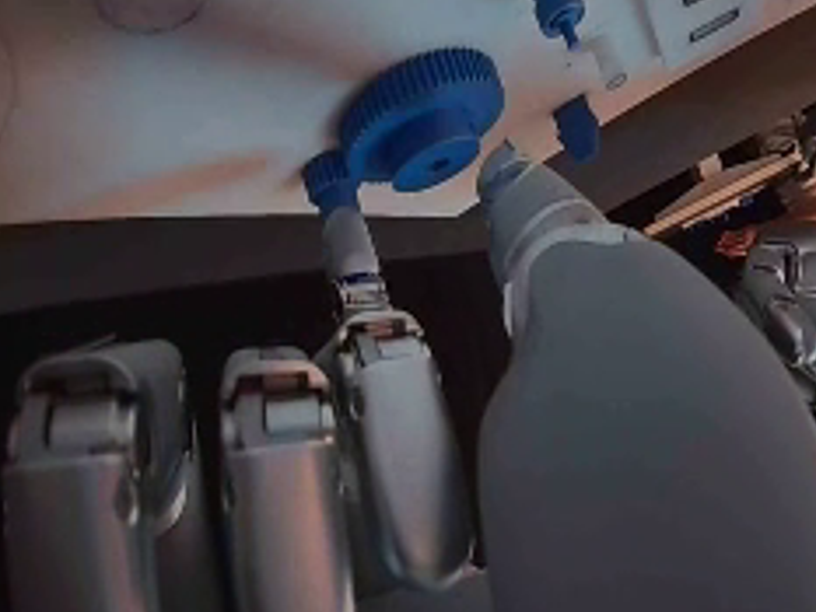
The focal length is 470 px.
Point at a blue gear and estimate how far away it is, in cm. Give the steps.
Pixel: (422, 120)
Endpoints: (344, 147), (504, 94)
Size in the image = √((504 − 344)² + (147 − 94)²) = 169 px
Actual size ≈ 5.6 cm
Depth = focal length × actual size ÷ size in the image = 470 × 5.6 ÷ 169 = 15.6 cm
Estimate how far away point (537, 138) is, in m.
0.250
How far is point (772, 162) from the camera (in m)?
1.318
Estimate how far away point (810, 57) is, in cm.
30.4
